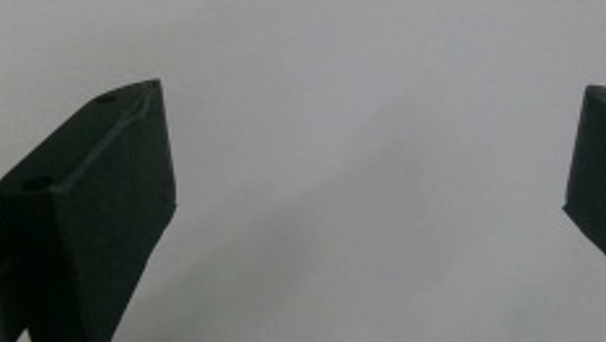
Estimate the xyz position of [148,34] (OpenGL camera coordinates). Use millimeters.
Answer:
(-46, 41, -168)

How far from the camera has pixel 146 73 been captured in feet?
0.531

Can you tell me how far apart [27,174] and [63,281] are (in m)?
0.015

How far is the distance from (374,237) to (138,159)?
76 millimetres

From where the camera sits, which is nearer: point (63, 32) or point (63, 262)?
point (63, 262)

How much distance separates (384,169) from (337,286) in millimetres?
36

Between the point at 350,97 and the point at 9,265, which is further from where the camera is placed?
the point at 350,97

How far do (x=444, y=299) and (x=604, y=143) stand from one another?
2.61 inches

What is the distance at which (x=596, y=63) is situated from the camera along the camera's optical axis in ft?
0.617

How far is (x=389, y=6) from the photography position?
0.186 meters

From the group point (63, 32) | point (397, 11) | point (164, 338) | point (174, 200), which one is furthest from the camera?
point (397, 11)

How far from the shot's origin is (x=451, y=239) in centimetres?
15.2

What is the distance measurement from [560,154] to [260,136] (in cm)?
9.2

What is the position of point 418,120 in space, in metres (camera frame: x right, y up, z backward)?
(0.035, 0.015, -0.168)

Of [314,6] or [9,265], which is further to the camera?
[314,6]

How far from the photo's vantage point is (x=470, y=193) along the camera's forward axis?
0.159 meters

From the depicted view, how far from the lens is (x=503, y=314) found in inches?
5.71

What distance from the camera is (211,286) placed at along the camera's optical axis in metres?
0.139

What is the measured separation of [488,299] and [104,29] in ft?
0.433

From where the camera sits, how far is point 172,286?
5.41 inches

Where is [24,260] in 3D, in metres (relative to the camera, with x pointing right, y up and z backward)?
(-0.035, -0.011, -0.075)

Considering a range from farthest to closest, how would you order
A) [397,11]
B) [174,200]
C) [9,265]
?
1. [397,11]
2. [174,200]
3. [9,265]

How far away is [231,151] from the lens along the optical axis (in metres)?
0.155
